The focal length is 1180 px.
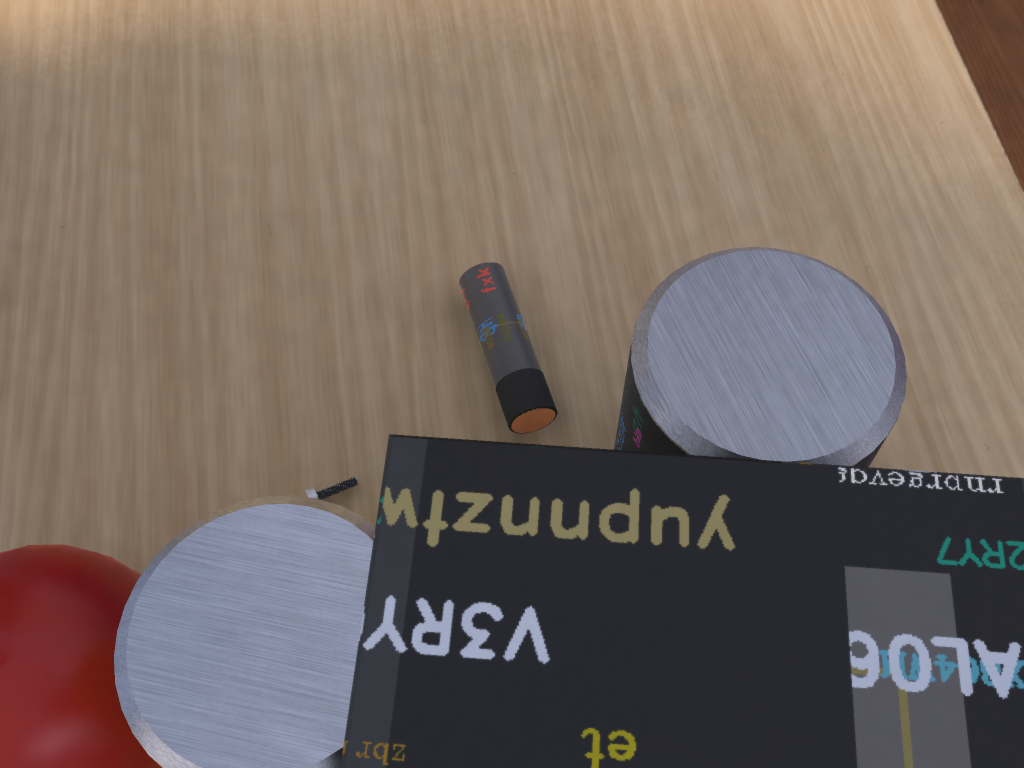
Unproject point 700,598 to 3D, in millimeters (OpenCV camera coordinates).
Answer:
(28, 32, 174)

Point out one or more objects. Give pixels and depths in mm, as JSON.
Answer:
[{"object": "can", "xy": [247, 637], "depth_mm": 277}]

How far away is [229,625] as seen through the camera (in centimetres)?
27.8

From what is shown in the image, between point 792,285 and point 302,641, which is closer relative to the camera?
point 302,641

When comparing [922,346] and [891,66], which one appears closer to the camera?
[922,346]

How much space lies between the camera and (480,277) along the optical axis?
438mm

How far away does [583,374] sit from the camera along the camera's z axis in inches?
17.26

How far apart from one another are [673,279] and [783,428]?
0.054m

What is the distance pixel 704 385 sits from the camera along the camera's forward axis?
310 mm

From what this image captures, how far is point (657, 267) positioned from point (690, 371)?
0.156 m

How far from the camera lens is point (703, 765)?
16.3cm

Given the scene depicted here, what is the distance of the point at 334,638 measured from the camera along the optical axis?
277mm

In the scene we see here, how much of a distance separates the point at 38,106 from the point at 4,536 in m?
0.199

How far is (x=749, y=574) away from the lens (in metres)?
0.176

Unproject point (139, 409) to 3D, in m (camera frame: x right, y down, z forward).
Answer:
(-0.137, 0.009, 0.432)

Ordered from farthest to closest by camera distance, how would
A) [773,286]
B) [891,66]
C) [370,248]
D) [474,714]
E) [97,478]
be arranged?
[891,66], [370,248], [97,478], [773,286], [474,714]

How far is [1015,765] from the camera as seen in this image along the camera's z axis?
0.533ft

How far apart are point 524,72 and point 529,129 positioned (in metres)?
0.033
